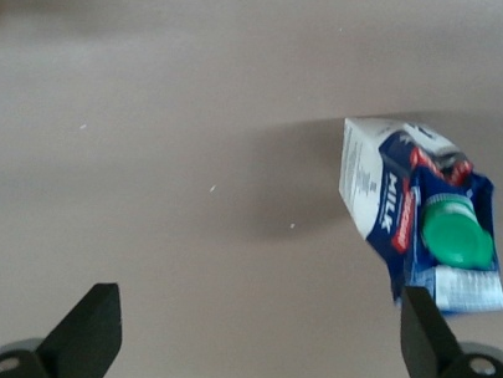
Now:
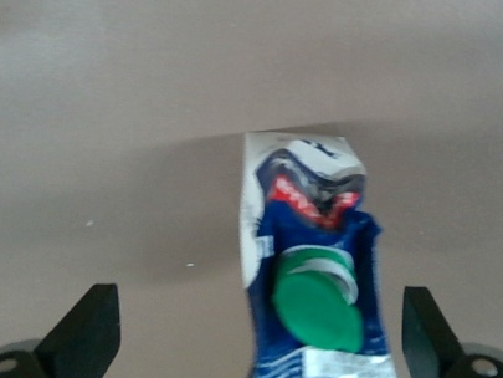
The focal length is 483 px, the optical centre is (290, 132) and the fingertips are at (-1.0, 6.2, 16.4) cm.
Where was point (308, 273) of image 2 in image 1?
[451, 212]
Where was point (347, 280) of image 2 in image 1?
[474, 221]
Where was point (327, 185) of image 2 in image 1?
[435, 159]
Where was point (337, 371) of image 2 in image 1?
[460, 283]
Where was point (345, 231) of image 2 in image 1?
[470, 187]
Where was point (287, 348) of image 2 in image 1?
[426, 266]
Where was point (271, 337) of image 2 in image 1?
[418, 257]
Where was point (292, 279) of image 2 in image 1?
[439, 215]
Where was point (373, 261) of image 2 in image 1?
[491, 209]
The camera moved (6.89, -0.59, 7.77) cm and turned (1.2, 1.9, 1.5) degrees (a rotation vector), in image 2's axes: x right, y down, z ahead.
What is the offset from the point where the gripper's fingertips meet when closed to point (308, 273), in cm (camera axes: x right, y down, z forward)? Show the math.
In image 1: (451, 212)
Lens distortion: small
Without the rotation = (451, 212) rotated by (-1.2, -1.9, -1.5) degrees = (436, 218)
Parallax in x = 436 - 308 = 128 px
Pixels from centre = 436 - 290 = 146 px
Depth = (focal length · move right - pixels from centre · move ahead) / parallax = (483 · 6.89 - 146 · 7.77) / 128 = (3327.87 - 1134.42) / 128 = 2193.45 / 128 = 17.1 cm
Right of the camera = (x - centre x) · depth / focal length = (308 - 290) · 17.1 / 483 = 0.6 cm
Down from the camera = (y - centre y) · depth / focal length = (273 - 132) · 17.1 / 483 = 5.0 cm
From the fingertips = (right, down, depth) - fingertips = (0.6, 5.0, 17.1) - (-1.0, 6.2, 16.4) = (1.6, -1.2, 0.7) cm
Is that point where the fingertips would close? maybe
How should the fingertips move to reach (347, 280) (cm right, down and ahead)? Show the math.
In image 1: (474, 221)
Lens distortion: small
Without the rotation = (474, 221) rotated by (-1.2, -1.9, -1.5) degrees = (459, 226)
Parallax in x = 459 - 347 = 112 px
Pixels from centre = 459 - 290 = 169 px
Depth = (focal length · move right - pixels from centre · move ahead) / parallax = (483 · 6.89 - 169 · 7.77) / 112 = (3327.87 - 1313.13) / 112 = 2014.74 / 112 = 18.0 cm
Right of the camera = (x - centre x) · depth / focal length = (347 - 290) · 18.0 / 483 = 2.1 cm
Down from the camera = (y - centre y) · depth / focal length = (280 - 132) · 18.0 / 483 = 5.5 cm
From the fingertips = (right, down, depth) - fingertips = (2.1, 5.5, 18.0) - (-1.0, 6.2, 16.4) = (3.1, -0.7, 1.6) cm
Is that point where the fingertips would close? no
